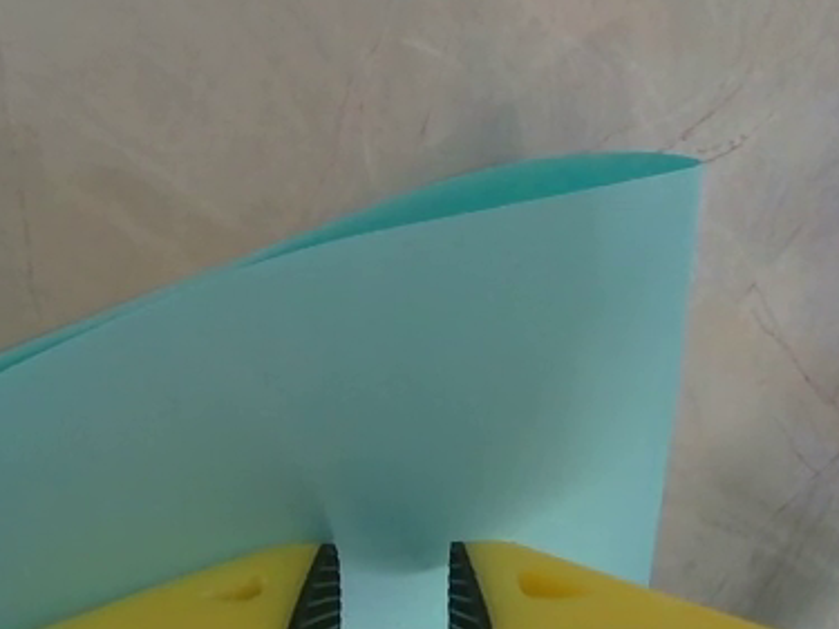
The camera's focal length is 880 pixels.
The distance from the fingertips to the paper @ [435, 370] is 2.4 centimeters.
